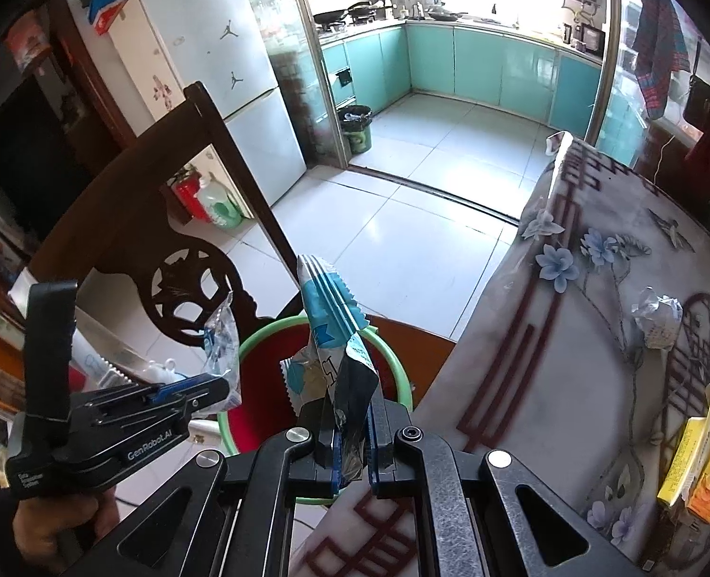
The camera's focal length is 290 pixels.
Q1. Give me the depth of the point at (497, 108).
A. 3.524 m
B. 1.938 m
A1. B

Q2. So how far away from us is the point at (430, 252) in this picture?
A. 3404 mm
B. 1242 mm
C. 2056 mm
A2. B

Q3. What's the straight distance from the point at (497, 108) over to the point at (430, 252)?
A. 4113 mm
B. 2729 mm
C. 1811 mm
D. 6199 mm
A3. C

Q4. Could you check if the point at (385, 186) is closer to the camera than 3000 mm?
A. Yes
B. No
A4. A

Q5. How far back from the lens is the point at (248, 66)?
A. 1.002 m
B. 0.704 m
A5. A

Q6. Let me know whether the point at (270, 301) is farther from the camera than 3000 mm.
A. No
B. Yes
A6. A

